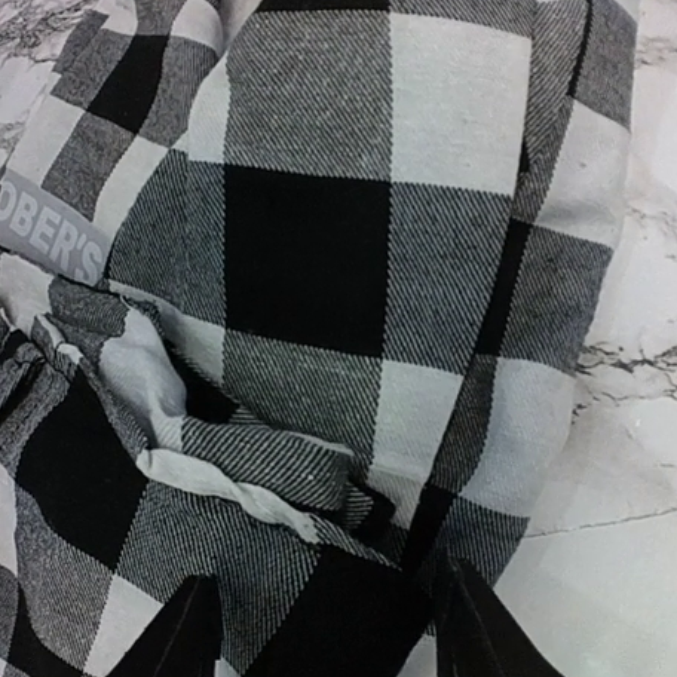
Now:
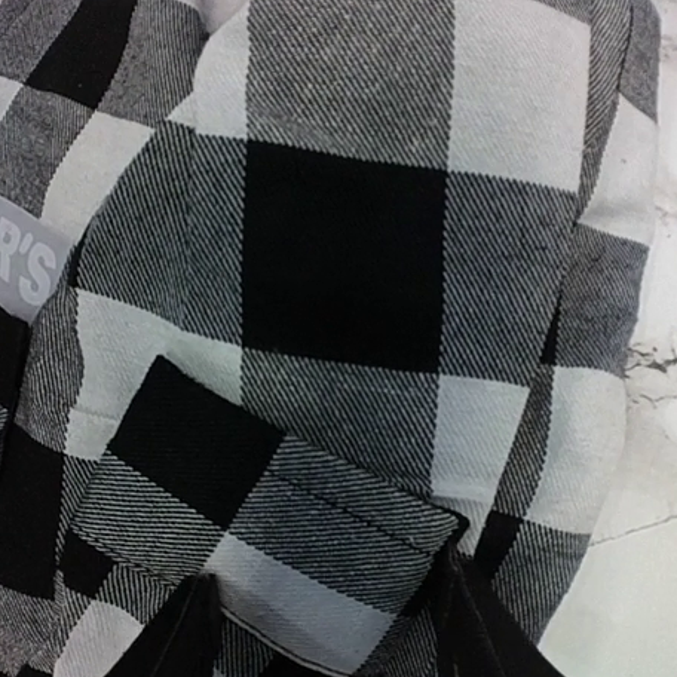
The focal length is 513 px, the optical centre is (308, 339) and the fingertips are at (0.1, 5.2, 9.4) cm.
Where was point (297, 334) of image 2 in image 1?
[267, 320]
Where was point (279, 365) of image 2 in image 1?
[253, 344]
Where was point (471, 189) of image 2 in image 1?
[410, 196]
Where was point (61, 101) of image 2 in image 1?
[111, 126]
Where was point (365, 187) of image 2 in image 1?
[321, 198]
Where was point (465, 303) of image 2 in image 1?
[406, 297]
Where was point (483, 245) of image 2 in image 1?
[421, 246]
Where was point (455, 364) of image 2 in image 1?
[396, 351]
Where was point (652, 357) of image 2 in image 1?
[617, 356]
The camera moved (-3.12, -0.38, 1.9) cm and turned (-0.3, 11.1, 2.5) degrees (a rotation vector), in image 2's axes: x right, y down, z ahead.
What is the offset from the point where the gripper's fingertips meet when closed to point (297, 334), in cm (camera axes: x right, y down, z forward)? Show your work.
In image 1: (267, 320)
Lens distortion: small
Without the rotation = (267, 320) rotated by (0.3, -11.1, -2.5) degrees = (163, 321)
Disparity in x = 163 − 297 = -134 px
Pixels from centre = 163 − 308 = -145 px
Depth = (focal length × move right − pixels from centre × move ahead) ÷ disparity = (513 × (-3.12) − (-145) × 1.9) ÷ (-134) = (-1600.56 − (-275.5)) ÷ (-134) = -1325.06 ÷ (-134) = 9.9 cm
Right of the camera = (x − centre x) × depth ÷ focal length = (297 − 308) × 9.9 ÷ 513 = -0.2 cm
Down from the camera = (y − centre y) × depth ÷ focal length = (334 − 339) × 9.9 ÷ 513 = -0.1 cm
Offset = (right, down, depth) − fingertips = (-0.2, -0.1, 9.9) − (0.1, 5.2, 9.4) = (-0.3, -5.3, 0.5) cm
Would the fingertips close on that exact spot? no
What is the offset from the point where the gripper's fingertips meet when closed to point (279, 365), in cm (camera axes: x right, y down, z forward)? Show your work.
In image 1: (253, 344)
Lens distortion: small
Without the rotation = (253, 344) rotated by (0.3, -11.1, -2.5) degrees = (149, 346)
Disparity in x = 149 − 279 = -130 px
Pixels from centre = 149 − 308 = -159 px
Depth = (focal length × move right − pixels from centre × move ahead) ÷ disparity = (513 × (-3.12) − (-159) × 1.9) ÷ (-130) = (-1600.56 − (-302.1)) ÷ (-130) = -1298.46 ÷ (-130) = 10.0 cm
Right of the camera = (x − centre x) × depth ÷ focal length = (279 − 308) × 10.0 ÷ 513 = -0.6 cm
Down from the camera = (y − centre y) × depth ÷ focal length = (365 − 339) × 10.0 ÷ 513 = 0.5 cm
Offset = (right, down, depth) − fingertips = (-0.6, 0.5, 10.0) − (0.1, 5.2, 9.4) = (-0.7, -4.7, 0.6) cm
Would the fingertips close on that exact spot? no
